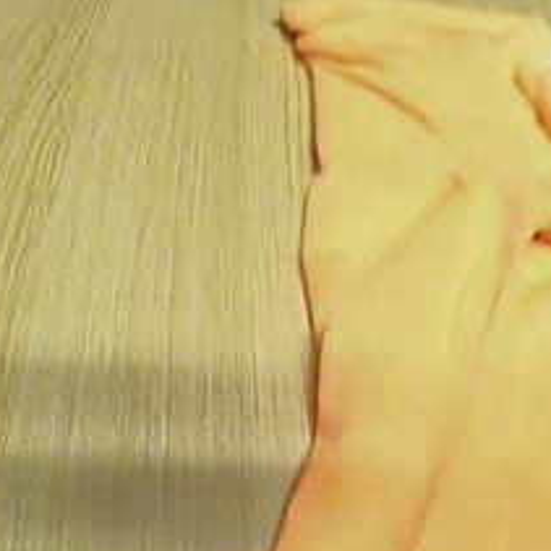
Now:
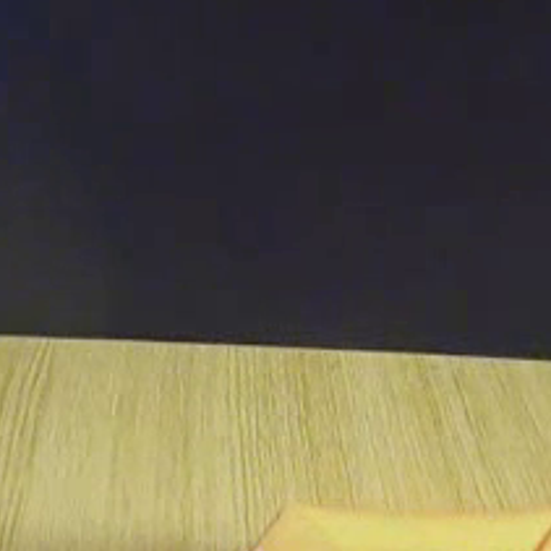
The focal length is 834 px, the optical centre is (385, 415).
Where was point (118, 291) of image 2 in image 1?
out of view
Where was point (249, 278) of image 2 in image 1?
out of view
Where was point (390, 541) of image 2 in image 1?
[402, 31]
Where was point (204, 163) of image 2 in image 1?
out of view
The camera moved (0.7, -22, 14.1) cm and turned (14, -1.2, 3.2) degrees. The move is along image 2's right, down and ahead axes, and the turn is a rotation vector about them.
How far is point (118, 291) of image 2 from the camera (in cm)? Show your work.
In image 1: out of view, so can't triangulate
Estimated depth ≈ 48.0 cm
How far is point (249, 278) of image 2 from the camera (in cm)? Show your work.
In image 1: out of view, so can't triangulate
Estimated depth ≈ 47.4 cm
